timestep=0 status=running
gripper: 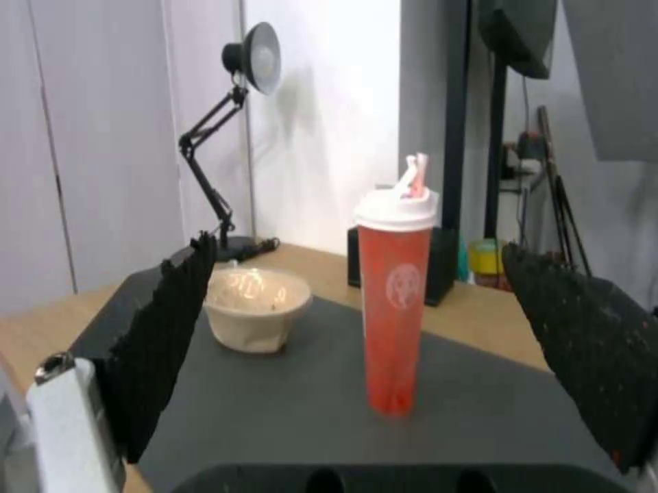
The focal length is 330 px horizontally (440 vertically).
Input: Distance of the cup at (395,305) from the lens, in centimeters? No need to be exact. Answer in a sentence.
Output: The estimated depth of the cup at (395,305) from the camera is 35 centimetres.
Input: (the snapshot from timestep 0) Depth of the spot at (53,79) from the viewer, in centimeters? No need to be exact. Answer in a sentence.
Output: In camera coordinates, the spot at (53,79) has a depth of 97 centimetres.
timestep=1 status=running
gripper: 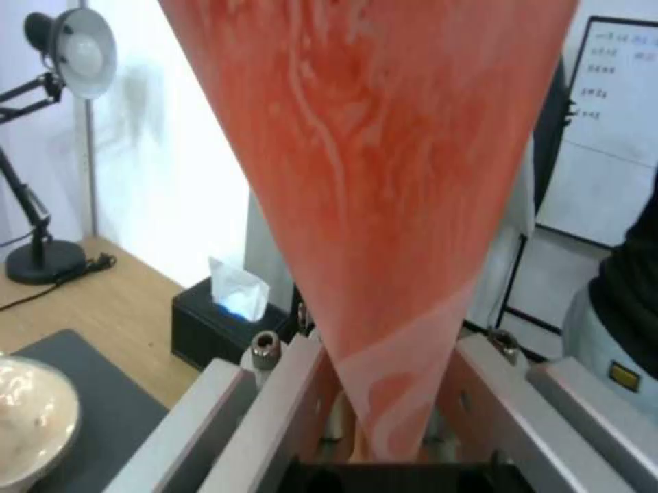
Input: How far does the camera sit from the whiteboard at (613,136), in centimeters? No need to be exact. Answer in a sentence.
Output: Relative to the camera, the whiteboard at (613,136) sits at a depth of 179 centimetres.
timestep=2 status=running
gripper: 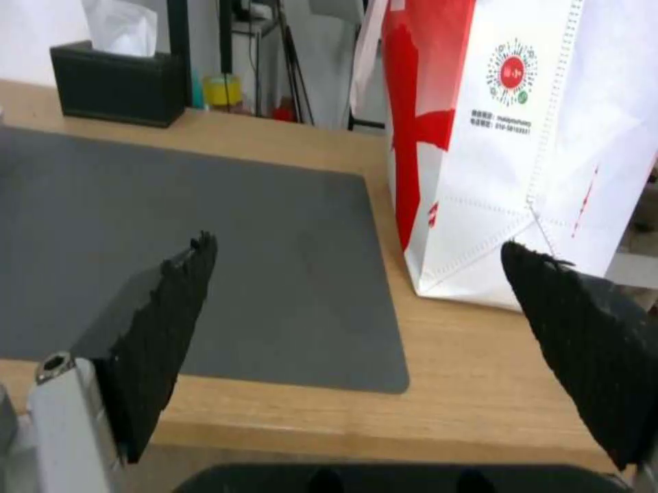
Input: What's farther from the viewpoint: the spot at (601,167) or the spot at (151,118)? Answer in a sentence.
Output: Between the spot at (601,167) and the spot at (151,118), the object deeper in the scene is the spot at (151,118).
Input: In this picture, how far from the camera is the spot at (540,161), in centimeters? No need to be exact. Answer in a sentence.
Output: Relative to the camera, the spot at (540,161) sits at a depth of 34 centimetres.
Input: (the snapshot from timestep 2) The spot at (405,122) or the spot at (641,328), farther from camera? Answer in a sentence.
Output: Checking the spot at (405,122) against the spot at (641,328), the farther from the camera turns out to be the spot at (405,122).
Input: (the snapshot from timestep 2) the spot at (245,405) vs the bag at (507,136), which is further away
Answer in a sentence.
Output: Between the spot at (245,405) and the bag at (507,136), the greater distance from the camera belongs to the bag at (507,136).
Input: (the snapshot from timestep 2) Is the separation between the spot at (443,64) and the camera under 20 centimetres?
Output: Nope.
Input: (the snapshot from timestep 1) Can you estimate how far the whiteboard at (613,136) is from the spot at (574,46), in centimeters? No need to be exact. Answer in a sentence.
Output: Between the spot at (574,46) and the whiteboard at (613,136), the distance is 42 centimetres.
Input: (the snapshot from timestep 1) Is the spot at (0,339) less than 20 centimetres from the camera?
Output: Nope.
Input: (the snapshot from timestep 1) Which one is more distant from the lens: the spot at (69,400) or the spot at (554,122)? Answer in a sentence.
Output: Of the spot at (69,400) and the spot at (554,122), the more remote from the camera is the spot at (554,122).
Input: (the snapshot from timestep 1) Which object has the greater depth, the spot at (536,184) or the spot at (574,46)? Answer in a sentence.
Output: Seen from the camera, of the spot at (536,184) and the spot at (574,46) the further one is the spot at (574,46).
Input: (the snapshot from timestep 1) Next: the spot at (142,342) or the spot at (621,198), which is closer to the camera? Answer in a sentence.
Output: Of the spot at (142,342) and the spot at (621,198), nearest the camera position is the spot at (142,342).
